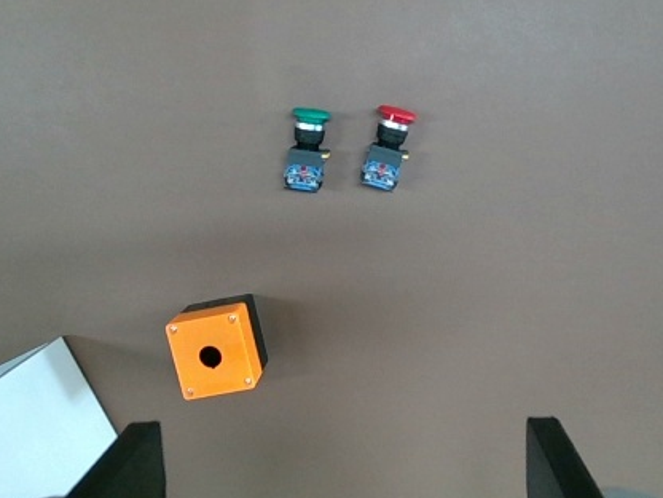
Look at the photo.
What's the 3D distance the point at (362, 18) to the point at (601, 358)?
16.7 inches
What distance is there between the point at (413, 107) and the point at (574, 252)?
8.6 inches
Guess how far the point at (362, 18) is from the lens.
22.9 inches
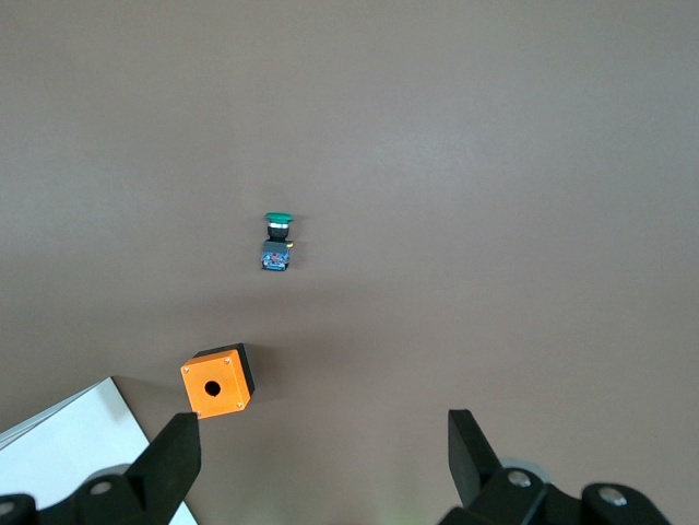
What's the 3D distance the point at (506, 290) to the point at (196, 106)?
20.1 inches
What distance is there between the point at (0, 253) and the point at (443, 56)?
27.4 inches
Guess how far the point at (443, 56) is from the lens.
22.4 inches
